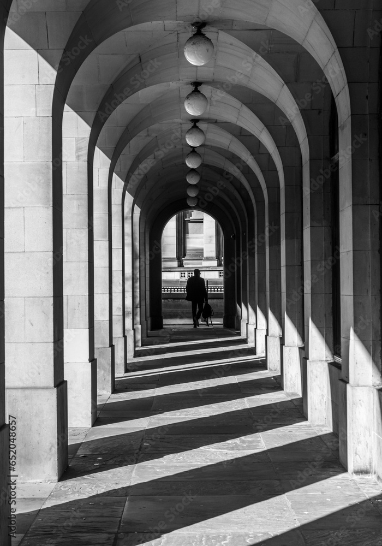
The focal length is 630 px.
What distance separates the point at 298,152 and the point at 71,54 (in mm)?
4910

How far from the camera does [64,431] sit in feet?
20.3

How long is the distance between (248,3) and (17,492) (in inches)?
222

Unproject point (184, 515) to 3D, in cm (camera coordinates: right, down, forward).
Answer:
(-5, 186, 483)

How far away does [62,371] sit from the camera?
6418mm

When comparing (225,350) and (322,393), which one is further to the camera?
(225,350)

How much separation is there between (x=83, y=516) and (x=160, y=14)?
5.60m

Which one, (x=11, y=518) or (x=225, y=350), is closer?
(x=11, y=518)

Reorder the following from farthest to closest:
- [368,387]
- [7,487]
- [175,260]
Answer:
[175,260], [368,387], [7,487]

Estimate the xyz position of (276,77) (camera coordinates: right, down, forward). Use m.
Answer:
(1.16, -2.67, 8.57)

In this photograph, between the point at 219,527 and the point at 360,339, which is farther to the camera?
the point at 360,339

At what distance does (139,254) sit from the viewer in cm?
1906

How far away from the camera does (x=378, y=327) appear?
5.97 metres

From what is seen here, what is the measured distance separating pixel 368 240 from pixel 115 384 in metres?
6.51

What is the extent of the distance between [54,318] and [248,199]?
12679 mm

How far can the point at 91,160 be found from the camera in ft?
27.7

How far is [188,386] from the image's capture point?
1085 cm

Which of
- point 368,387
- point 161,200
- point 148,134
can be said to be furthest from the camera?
point 161,200

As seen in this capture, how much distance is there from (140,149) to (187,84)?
3101 millimetres

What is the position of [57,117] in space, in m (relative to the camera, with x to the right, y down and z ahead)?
(-1.33, -1.55, 6.27)

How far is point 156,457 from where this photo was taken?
6488 mm

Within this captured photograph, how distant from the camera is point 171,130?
44.9 ft

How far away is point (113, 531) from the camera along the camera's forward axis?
452 cm
